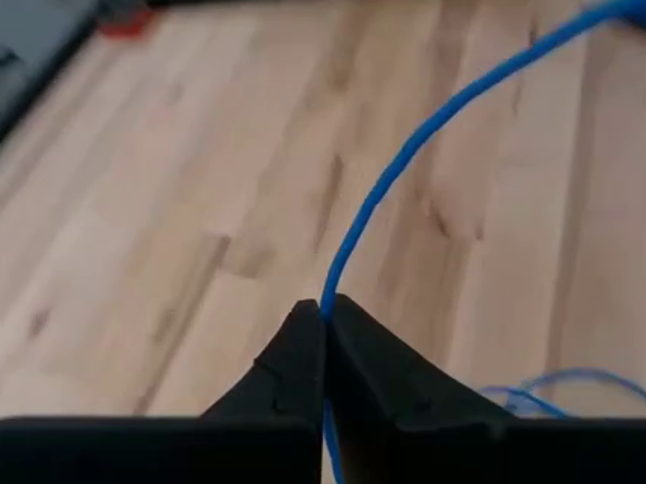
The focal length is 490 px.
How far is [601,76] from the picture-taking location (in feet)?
1.232

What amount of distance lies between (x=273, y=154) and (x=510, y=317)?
8.79 inches

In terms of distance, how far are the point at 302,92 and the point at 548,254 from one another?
251 millimetres

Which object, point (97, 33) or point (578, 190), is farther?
point (97, 33)

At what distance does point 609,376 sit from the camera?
0.264m

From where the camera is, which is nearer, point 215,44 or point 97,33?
point 215,44

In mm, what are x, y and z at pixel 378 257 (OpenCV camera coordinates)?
(36, 10, 333)

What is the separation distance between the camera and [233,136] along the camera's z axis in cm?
43.5

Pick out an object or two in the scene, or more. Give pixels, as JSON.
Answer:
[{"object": "blue cord", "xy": [412, 143]}]

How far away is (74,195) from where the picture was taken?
17.51 inches

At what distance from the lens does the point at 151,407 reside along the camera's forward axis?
0.308 m

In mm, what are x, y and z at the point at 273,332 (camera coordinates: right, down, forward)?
(-33, 59, 319)

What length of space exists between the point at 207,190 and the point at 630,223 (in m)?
0.296

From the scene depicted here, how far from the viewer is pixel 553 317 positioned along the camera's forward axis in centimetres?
28.6

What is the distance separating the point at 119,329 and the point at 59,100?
1.148ft

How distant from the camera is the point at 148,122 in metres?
0.478

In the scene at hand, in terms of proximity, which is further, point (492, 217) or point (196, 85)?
point (196, 85)

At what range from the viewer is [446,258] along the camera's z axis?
32.2 cm
